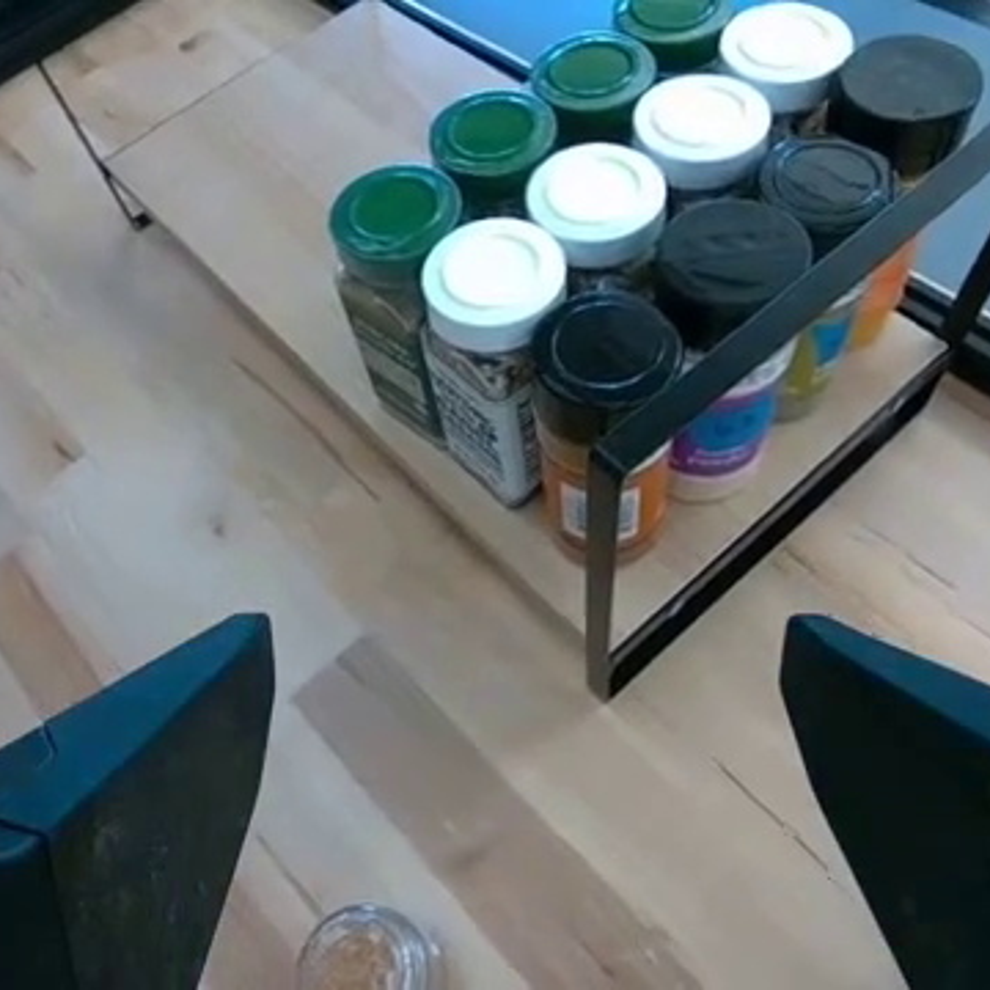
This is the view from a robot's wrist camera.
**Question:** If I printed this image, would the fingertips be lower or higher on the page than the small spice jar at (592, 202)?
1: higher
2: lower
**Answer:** 2

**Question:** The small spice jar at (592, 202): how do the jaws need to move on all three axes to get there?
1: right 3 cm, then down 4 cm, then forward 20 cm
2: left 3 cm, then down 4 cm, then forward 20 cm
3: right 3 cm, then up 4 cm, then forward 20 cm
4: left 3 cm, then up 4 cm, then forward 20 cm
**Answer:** 3

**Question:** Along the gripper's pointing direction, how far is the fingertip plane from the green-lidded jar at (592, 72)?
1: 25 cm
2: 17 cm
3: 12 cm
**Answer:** 1

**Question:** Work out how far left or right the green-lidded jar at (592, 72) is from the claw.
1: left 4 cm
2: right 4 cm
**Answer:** 2

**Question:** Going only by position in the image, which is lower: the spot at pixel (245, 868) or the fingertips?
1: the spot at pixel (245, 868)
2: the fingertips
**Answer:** 1

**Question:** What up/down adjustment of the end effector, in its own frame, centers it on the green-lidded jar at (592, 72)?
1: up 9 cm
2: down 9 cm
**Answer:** 1

